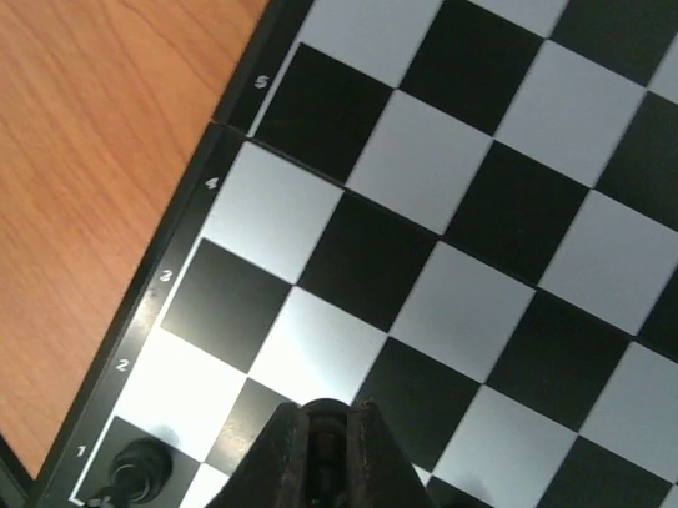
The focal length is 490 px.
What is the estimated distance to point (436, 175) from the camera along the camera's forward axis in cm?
14.3

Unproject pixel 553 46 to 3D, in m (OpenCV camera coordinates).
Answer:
(0.061, -0.059, 0.140)

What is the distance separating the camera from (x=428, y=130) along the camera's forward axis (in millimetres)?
143

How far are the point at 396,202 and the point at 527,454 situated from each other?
0.085m

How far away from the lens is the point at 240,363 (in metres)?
0.149

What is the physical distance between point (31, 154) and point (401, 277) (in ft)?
0.433

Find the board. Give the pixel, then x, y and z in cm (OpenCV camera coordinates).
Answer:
[450,182], at (3.2, -2.1, 14.3)

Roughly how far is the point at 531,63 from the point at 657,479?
12.7 cm

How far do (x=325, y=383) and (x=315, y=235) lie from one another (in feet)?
0.147

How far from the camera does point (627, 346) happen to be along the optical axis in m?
0.143

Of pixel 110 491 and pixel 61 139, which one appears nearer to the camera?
pixel 110 491

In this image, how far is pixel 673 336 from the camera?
14.3cm

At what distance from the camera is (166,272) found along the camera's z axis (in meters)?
0.148

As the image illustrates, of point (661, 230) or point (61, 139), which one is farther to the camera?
point (61, 139)

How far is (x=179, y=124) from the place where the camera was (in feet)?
0.531

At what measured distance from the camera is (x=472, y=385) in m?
0.146

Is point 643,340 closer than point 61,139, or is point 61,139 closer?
point 643,340

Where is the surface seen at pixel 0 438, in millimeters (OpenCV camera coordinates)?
(-138, 75, 193)
